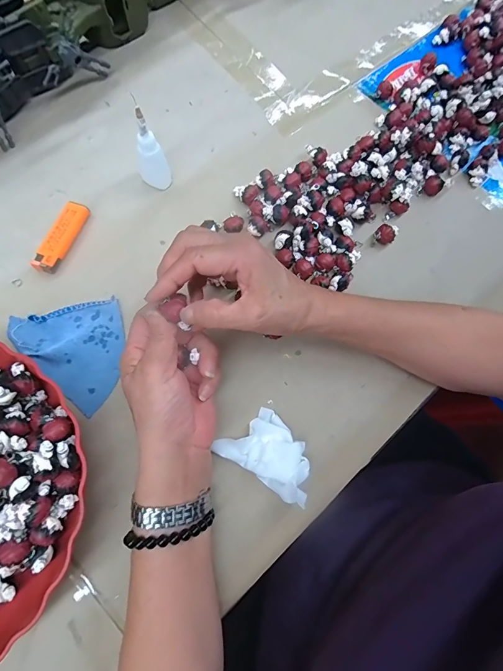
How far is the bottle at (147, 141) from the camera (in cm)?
36.2
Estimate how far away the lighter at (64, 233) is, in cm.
37.0
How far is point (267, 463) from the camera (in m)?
0.299
